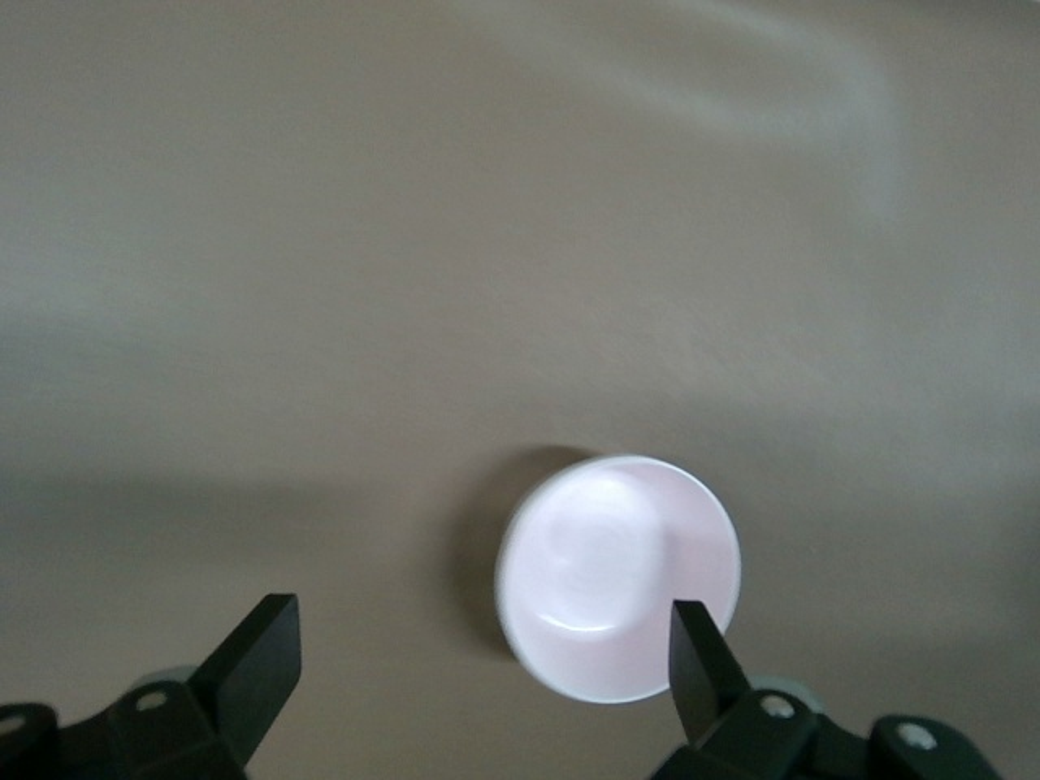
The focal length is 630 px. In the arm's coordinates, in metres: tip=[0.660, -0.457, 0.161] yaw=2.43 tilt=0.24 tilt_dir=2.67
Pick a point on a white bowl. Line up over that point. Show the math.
White bowl: at (619, 535)
Where the gripper would land: (434, 514)
Error right in the picture: about 0.093 m
Error up in the picture: about -0.015 m
Picture right, in the arm's axes = (cos(yaw), sin(yaw)) = (cos(2.43), sin(2.43)) = (-0.757, 0.653)
Picture up, in the arm's axes = (-sin(yaw), cos(yaw)) = (-0.653, -0.757)
Move = error right * picture right + error up * picture up = 0.093 * (-0.757, 0.653) + (-0.015) * (-0.653, -0.757) = (-0.061, 0.072) m
Goal = tip + move = (0.660, -0.457) + (-0.061, 0.072) = (0.599, -0.385) m
Distance to move = sqrt((-0.061)^2 + 0.072^2) = 0.094 m
Already lined up (within 0.02 m)? 0.094 >= 0.02, so no
